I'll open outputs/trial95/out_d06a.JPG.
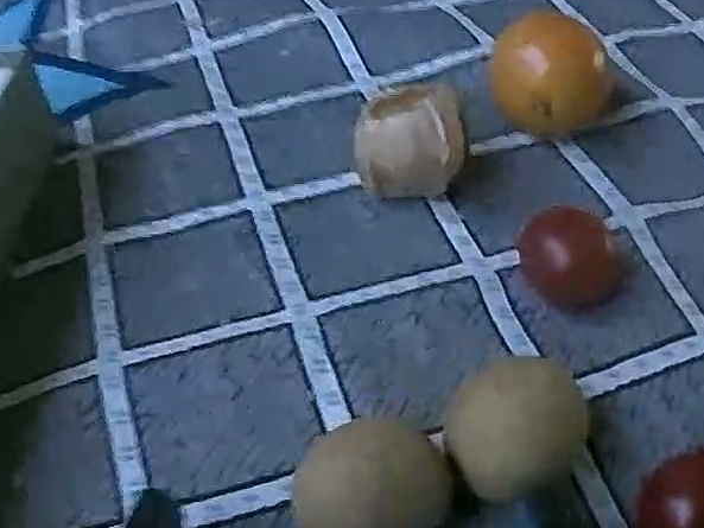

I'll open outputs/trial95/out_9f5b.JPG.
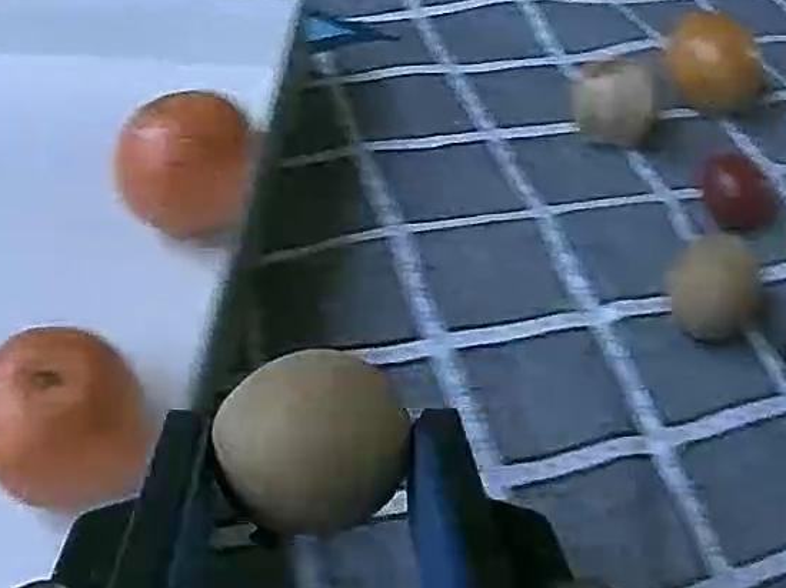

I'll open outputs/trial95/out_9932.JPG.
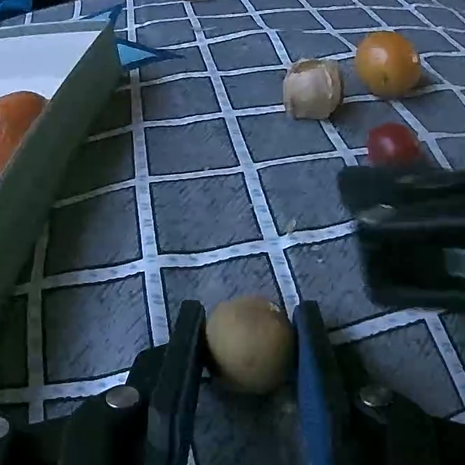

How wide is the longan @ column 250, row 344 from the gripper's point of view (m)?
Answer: approx. 0.022 m
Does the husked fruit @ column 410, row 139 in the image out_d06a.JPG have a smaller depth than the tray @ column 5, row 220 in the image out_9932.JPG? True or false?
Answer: false
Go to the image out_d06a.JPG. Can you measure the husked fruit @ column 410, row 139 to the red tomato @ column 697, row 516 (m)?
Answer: approx. 0.103 m
